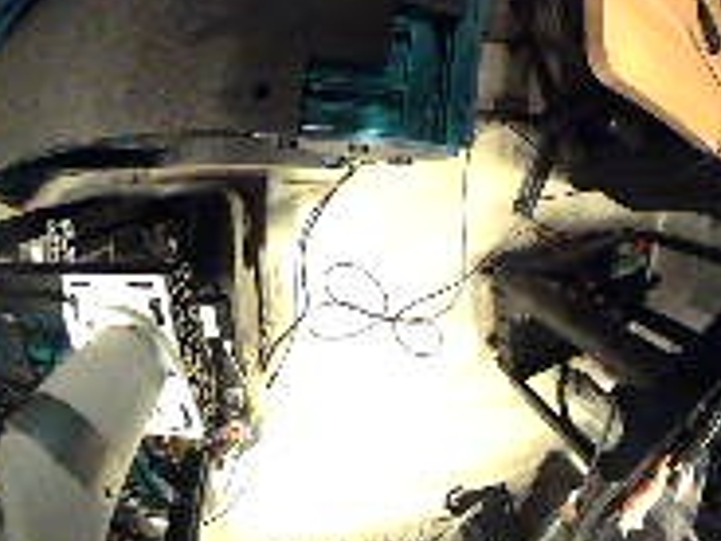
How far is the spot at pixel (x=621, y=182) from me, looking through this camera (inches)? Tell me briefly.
16.7 in from the camera.
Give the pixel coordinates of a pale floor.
(x=385, y=386)
